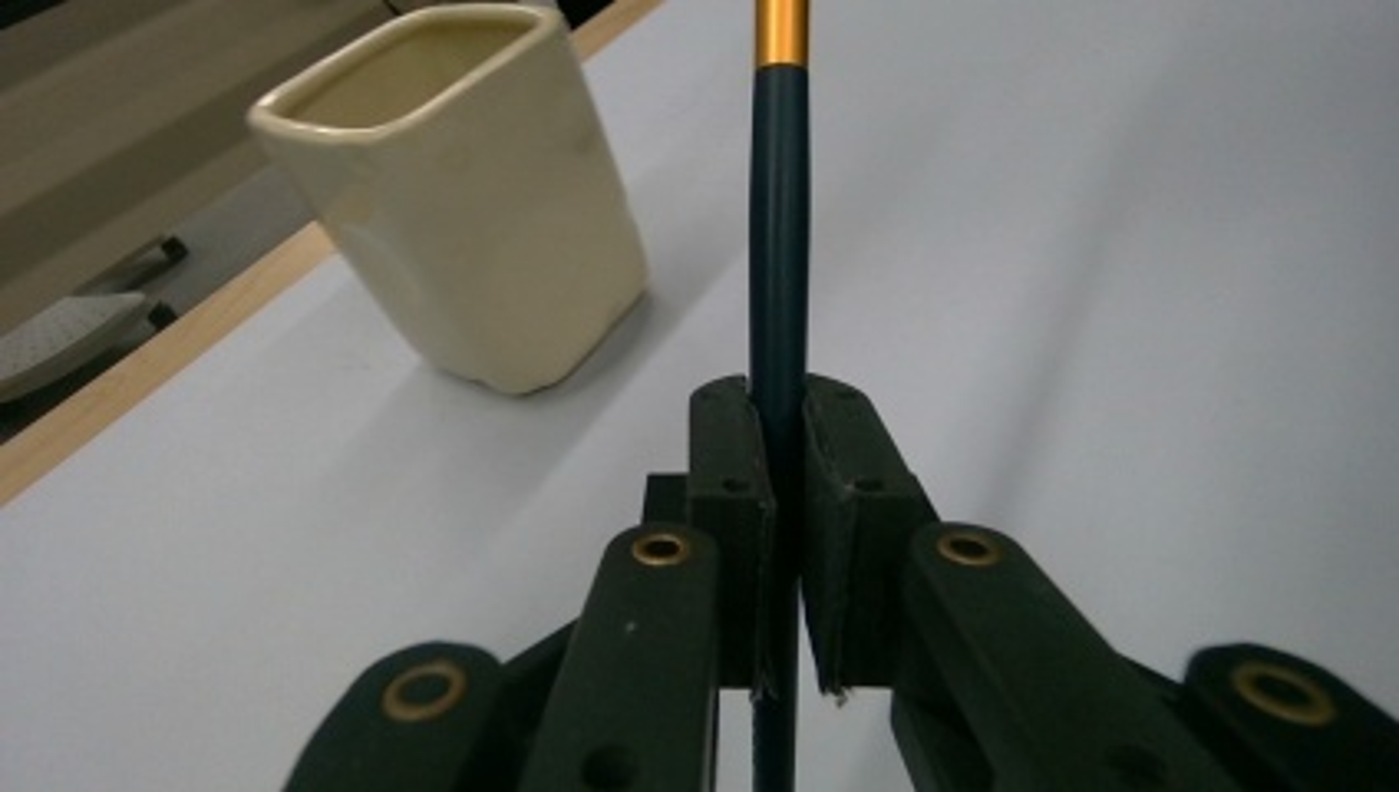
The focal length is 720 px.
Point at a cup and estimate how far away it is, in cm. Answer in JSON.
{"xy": [476, 212], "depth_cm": 20.6}
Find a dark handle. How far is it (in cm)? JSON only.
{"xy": [780, 212], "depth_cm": 8.1}
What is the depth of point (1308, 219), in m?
0.23
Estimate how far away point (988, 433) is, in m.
0.21
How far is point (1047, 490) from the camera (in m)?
0.19
